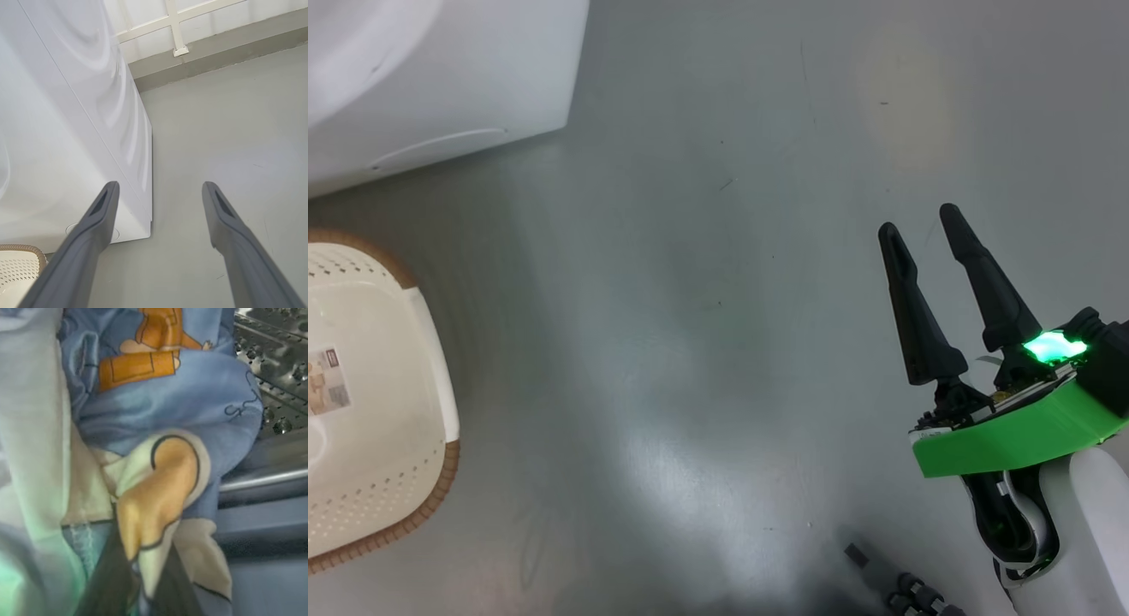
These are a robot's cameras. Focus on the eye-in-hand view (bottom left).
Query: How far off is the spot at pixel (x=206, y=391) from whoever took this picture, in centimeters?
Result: 16.3 cm.
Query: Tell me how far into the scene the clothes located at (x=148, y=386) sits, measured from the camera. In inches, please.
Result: 5.8 in.
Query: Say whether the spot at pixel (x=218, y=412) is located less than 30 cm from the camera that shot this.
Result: Yes.
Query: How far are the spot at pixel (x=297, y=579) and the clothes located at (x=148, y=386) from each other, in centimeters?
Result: 11.3 cm.
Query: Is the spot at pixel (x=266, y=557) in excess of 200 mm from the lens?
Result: No.
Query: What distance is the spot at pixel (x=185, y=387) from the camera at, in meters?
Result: 0.160 m.
